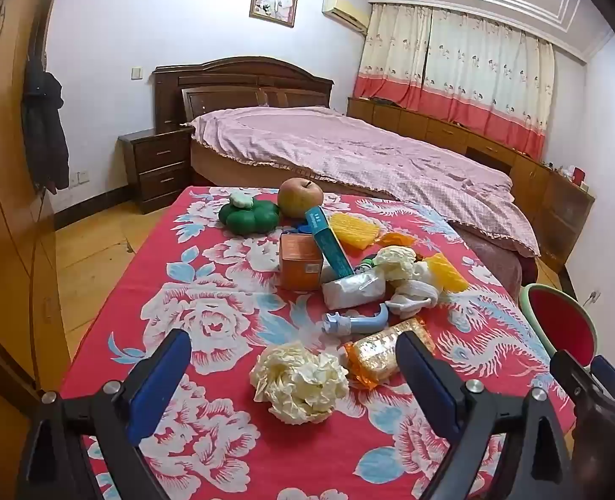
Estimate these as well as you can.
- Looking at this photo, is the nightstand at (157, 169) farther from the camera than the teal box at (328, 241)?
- Yes
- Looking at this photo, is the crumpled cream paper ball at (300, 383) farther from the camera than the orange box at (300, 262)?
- No
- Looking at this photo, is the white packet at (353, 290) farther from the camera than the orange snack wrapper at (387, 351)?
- Yes
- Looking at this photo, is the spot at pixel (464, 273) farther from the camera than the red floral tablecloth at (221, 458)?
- Yes
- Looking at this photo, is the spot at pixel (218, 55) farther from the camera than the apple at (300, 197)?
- Yes
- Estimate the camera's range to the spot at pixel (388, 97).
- The spot at pixel (388, 97) sits about 288.0 centimetres away.
